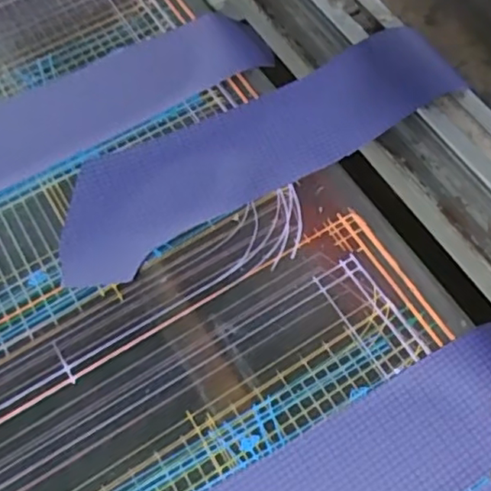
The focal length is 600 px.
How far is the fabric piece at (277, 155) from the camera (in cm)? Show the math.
Endpoints: (60, 269), (438, 51)
Physical size ≈ 36.9 cm
Apparent size = √((438 − 60)² + (269 − 51)²) = 436 px
Distance from the camera = focal length × physical size ÷ apparent size = 600 × 36.9 ÷ 436 = 50.8 cm
